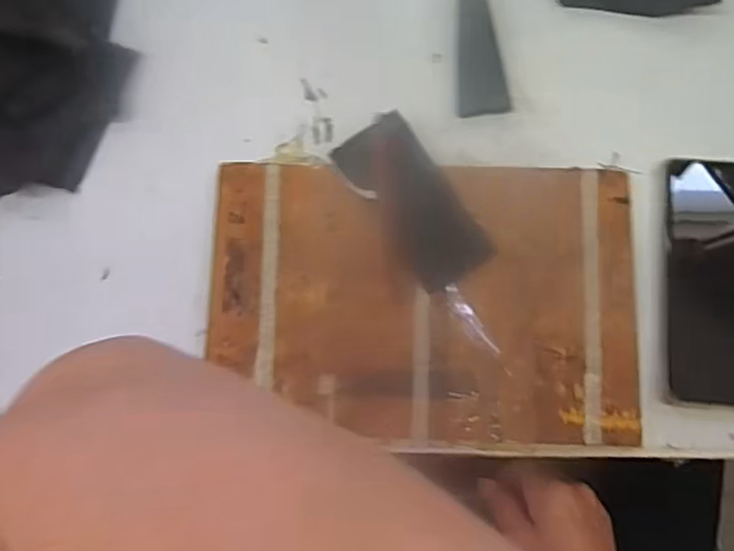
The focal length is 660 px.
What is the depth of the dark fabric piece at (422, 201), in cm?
42.9
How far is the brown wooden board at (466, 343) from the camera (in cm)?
42.0
